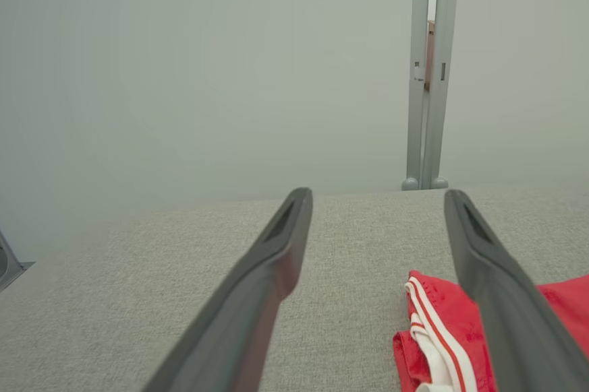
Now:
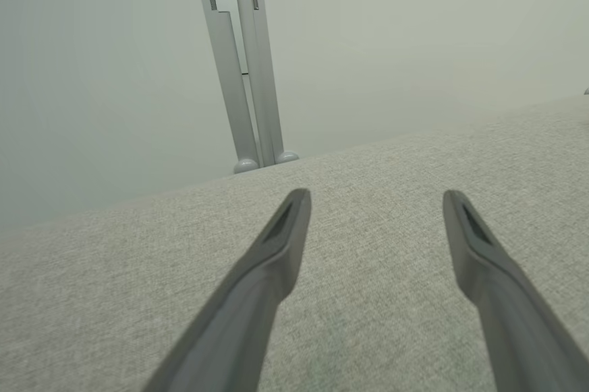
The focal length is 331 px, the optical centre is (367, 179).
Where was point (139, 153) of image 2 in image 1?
[348, 163]
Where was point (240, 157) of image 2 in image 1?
[408, 175]
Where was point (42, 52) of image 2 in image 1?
[315, 98]
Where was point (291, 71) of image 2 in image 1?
[456, 121]
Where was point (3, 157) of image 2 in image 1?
[280, 153]
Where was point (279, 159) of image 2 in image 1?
[434, 182]
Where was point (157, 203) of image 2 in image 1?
[390, 198]
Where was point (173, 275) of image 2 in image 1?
[410, 231]
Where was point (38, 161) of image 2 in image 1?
[295, 158]
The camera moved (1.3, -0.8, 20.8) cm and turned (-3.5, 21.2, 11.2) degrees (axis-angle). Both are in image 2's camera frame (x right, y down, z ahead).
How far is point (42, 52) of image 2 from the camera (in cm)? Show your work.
Match in image 1: (315, 98)
Lens distortion: too large to triangulate
Depth by eye ≈ 38.0 cm
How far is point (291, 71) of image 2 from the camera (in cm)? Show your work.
Match in image 1: (456, 121)
Lens distortion: small
With the camera's turn undone = (456, 121) rotated by (3.5, -21.2, -11.2) degrees = (318, 97)
Parallax in x = 318 − 291 = 27 px
Pixels from centre = 318 − 367 = -49 px
Depth = (focal length × move right − pixels from centre × move ahead) ÷ parallax = (331 × 1.3 − (-49) × 20.8) ÷ 27 = (430.3 − (-1019.2)) ÷ 27 = 1449.5 ÷ 27 = 53.7 cm
